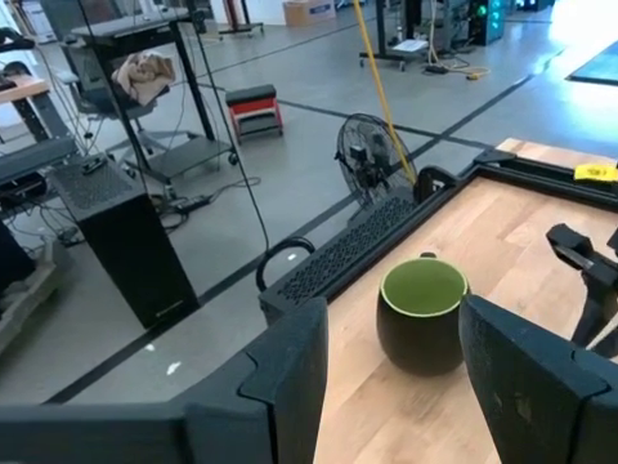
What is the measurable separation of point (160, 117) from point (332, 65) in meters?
2.181

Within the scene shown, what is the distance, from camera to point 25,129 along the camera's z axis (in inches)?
102.44

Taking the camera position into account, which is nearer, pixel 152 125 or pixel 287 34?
pixel 152 125

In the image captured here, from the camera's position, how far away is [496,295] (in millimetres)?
520

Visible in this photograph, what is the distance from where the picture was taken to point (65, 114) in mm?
3157

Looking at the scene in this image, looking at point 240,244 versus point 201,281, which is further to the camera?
point 240,244

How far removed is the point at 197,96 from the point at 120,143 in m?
0.820

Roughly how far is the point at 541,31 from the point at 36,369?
594.4cm

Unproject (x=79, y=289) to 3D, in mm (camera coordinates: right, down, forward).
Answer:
(-1139, 287, 2195)

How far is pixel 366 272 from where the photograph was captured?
594 millimetres

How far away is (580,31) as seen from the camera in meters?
4.721

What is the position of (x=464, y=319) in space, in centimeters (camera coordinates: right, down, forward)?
(3.8, 2.1, 9.9)

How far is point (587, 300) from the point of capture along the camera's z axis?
34.6 cm

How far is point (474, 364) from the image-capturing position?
92mm

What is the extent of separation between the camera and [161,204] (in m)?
2.784

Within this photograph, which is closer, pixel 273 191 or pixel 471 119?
pixel 273 191

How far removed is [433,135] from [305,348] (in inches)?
128.09

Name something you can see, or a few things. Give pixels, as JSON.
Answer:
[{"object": "dark green mug", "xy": [422, 313]}]
